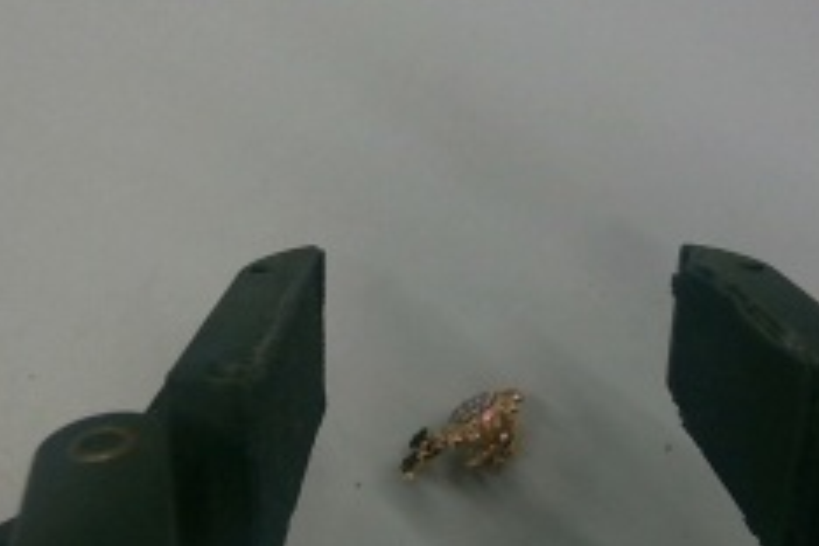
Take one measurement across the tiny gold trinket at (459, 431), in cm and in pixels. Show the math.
Real span ~ 1.6 cm
Edges: (413, 434), (514, 429)
Span in pixels = sqrt((514 - 413)**2 + (434 - 429)**2) = 101 px
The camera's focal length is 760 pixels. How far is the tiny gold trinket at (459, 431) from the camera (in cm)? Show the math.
Depth = focal length * real span / span in pixels = 760 * 1.6 / 101 = 12.0 cm
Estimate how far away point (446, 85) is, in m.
0.148
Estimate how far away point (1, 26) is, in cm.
15.5
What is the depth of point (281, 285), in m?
0.086
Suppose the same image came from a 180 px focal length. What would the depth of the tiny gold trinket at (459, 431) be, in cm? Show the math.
Depth = focal length * real span / span in pixels = 180 * 1.6 / 101 = 2.9 cm
